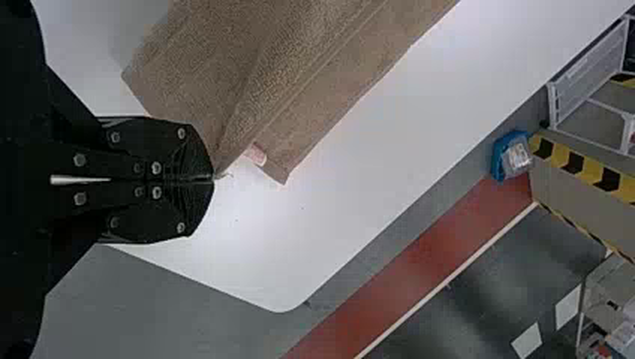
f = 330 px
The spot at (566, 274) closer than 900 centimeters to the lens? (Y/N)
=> Y.
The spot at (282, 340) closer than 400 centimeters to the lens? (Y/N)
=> Y.
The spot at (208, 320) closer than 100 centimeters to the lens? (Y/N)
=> N.
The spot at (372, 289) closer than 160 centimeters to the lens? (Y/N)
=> N.
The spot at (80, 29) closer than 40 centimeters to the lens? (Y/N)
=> Y.
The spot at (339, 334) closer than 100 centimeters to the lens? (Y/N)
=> N.
